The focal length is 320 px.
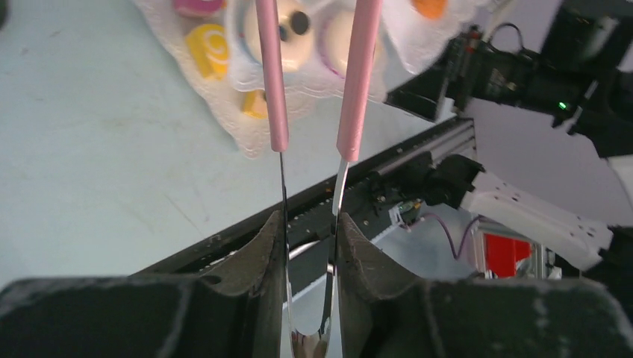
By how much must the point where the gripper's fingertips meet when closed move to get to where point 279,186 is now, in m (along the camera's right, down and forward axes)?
(-0.057, -0.007, 0.334)

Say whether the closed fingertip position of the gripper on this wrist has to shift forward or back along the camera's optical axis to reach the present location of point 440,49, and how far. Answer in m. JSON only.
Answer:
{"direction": "forward", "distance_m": 0.102}

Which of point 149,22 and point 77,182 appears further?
point 149,22

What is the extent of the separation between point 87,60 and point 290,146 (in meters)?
0.263

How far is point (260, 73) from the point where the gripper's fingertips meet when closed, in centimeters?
20.2

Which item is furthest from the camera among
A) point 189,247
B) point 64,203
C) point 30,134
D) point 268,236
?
point 189,247

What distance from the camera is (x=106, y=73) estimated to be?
0.335m

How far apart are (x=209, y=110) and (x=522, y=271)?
105.2 cm

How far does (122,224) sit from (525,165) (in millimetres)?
840

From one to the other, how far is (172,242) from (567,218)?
0.554 meters

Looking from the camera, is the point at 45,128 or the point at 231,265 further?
the point at 45,128

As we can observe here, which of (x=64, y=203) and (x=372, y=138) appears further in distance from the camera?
(x=372, y=138)

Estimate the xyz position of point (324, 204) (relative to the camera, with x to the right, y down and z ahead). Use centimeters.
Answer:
(0.9, 4.2, 53.8)

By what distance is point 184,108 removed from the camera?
388 mm

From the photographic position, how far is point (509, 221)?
1.669ft

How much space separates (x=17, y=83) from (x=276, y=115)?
318 millimetres

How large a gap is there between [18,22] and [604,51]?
0.549 m

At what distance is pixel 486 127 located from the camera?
0.816 m

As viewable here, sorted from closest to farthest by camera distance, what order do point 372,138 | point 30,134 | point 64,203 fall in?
point 30,134 → point 64,203 → point 372,138

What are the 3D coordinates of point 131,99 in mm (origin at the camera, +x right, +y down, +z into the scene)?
(-207, -89, 352)

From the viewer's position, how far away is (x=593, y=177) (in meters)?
0.680

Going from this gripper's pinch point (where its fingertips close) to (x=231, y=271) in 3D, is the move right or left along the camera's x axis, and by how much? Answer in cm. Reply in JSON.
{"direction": "left", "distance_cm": 1.9}

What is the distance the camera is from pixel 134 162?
35.9 cm

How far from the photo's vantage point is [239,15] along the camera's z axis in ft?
0.928

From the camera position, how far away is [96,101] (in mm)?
332

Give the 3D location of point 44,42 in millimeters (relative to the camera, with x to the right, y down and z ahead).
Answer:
(-261, -131, 303)

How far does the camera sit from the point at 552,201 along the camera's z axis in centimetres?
75.8
